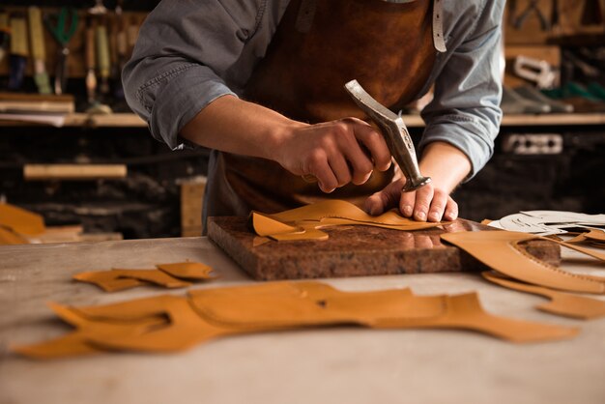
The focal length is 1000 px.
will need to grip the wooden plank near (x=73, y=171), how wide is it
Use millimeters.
34 mm
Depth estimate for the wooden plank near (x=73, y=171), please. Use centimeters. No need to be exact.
220 cm
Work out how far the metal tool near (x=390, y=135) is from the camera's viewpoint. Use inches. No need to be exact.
40 in
